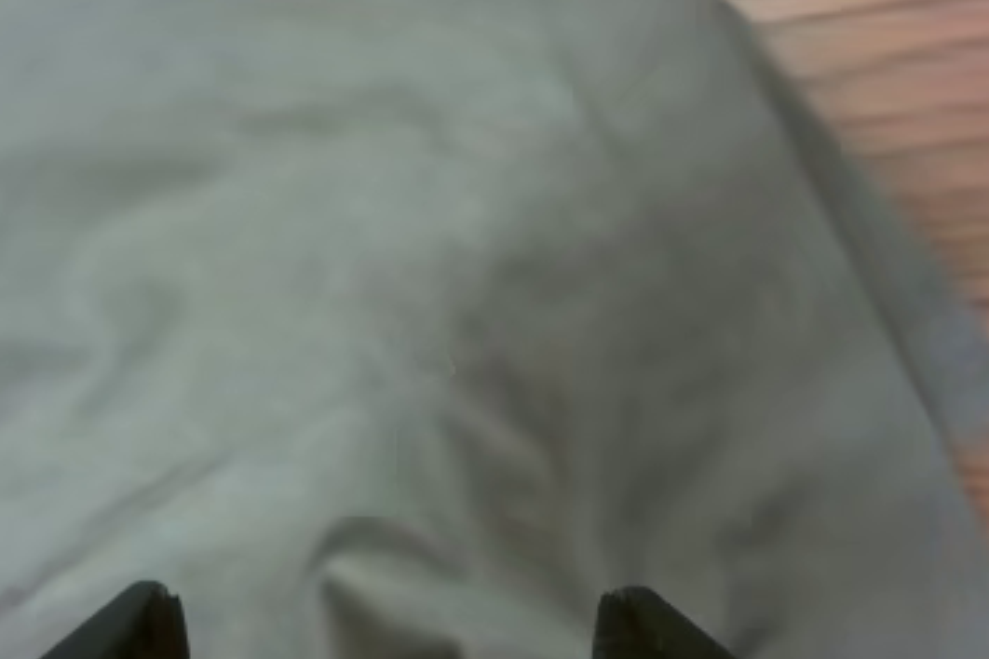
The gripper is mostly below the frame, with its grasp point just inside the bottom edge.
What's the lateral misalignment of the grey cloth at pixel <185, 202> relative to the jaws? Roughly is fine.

Left: 5 cm

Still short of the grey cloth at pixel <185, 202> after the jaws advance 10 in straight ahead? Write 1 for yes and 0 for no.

0

